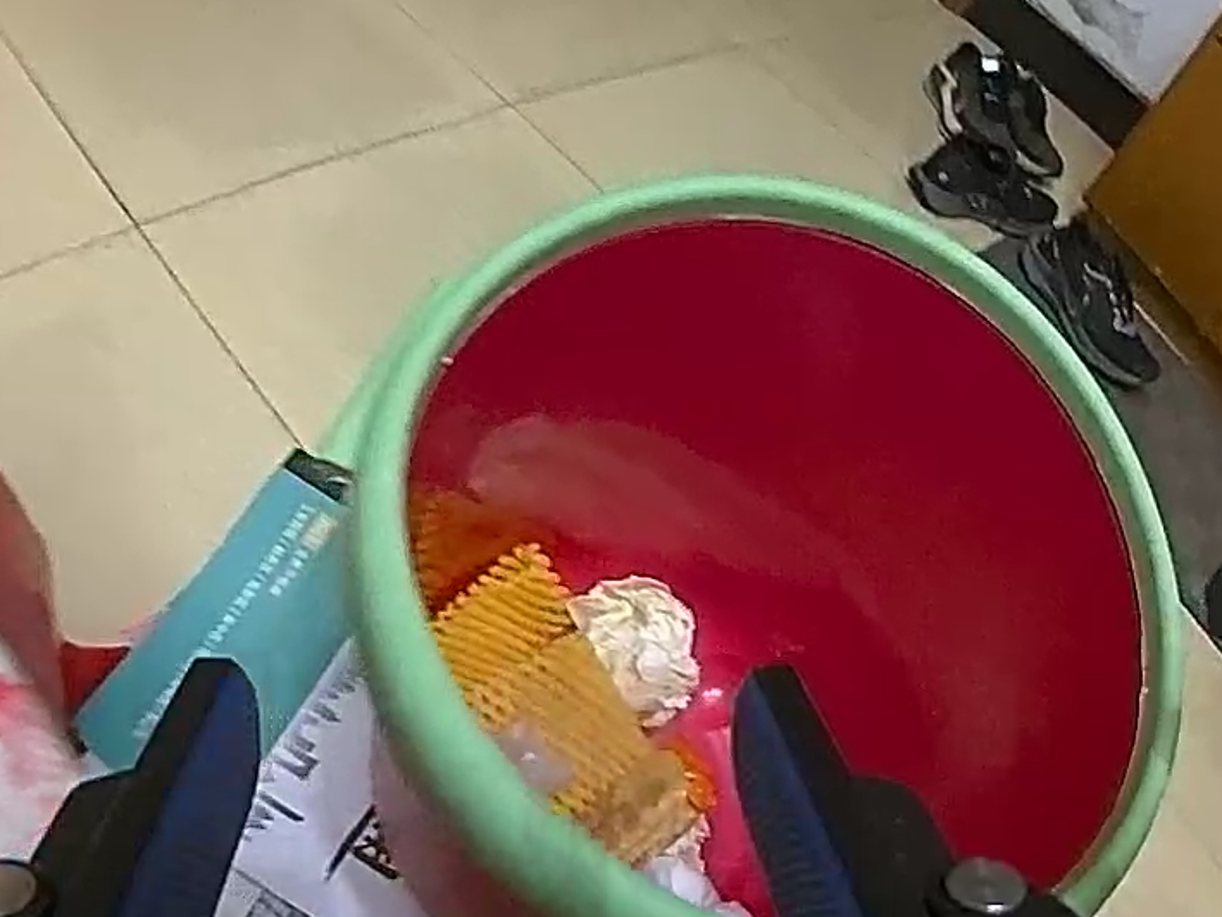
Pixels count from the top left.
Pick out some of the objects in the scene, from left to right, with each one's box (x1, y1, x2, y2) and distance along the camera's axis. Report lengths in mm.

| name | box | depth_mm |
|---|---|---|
| teal box | [76, 452, 350, 770] | 481 |
| crumpled white tissue | [570, 576, 701, 729] | 465 |
| black shoe | [908, 136, 1058, 236] | 1384 |
| black shoe | [926, 41, 1063, 181] | 1533 |
| black shoe | [1019, 215, 1162, 390] | 1309 |

